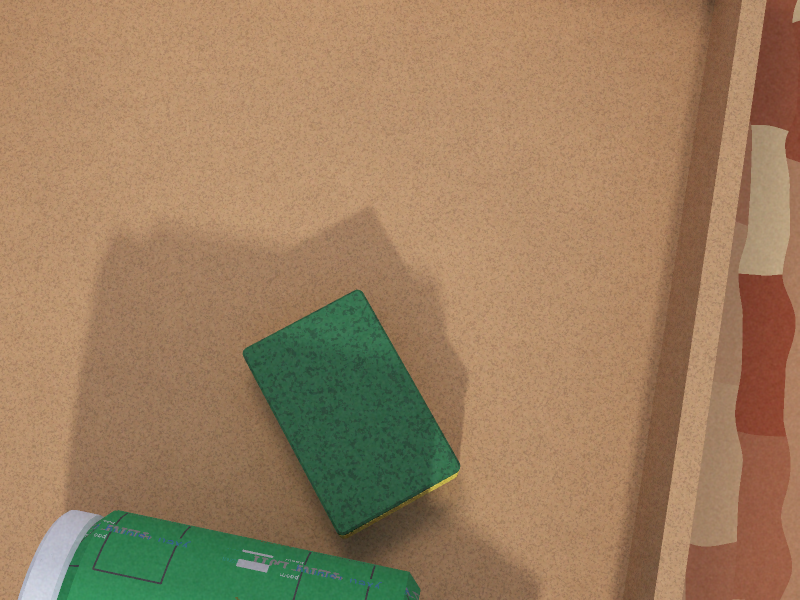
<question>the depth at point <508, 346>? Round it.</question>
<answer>It's roughly 0.58 metres from the lens.</answer>
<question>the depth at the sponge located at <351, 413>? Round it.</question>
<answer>It's roughly 0.55 metres from the lens.</answer>
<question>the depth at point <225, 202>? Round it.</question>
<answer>It's roughly 0.60 metres from the lens.</answer>
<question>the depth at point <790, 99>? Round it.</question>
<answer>It's roughly 0.62 metres from the lens.</answer>
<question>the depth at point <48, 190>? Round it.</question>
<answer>It's roughly 0.60 metres from the lens.</answer>
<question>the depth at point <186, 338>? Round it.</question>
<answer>It's roughly 0.58 metres from the lens.</answer>
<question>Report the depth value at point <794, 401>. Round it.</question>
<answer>It's about 0.57 metres away.</answer>
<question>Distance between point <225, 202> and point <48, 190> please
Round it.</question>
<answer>Straight line: 0.09 metres.</answer>
